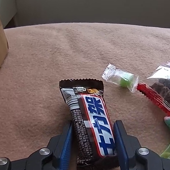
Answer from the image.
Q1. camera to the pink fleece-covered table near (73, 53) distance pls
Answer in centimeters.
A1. ~17.8 centimeters

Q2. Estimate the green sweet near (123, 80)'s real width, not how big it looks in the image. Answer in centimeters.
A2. ~1.6 centimeters

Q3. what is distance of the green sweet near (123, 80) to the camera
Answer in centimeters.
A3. ~14.6 centimeters

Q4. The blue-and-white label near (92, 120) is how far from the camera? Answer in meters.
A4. ~0.108 meters

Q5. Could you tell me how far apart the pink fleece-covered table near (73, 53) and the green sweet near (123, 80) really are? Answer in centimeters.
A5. ~7.4 centimeters

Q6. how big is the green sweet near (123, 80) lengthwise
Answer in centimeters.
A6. ~3.9 centimeters

